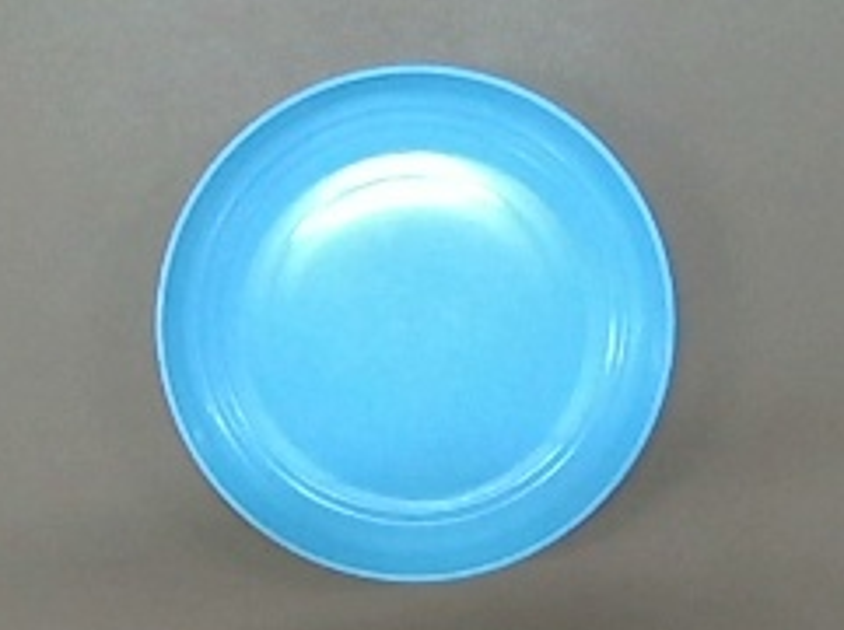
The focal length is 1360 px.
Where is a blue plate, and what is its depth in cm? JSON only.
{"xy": [418, 313], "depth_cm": 53.6}
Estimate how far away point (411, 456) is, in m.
0.544
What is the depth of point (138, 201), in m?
0.537
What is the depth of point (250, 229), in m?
0.530
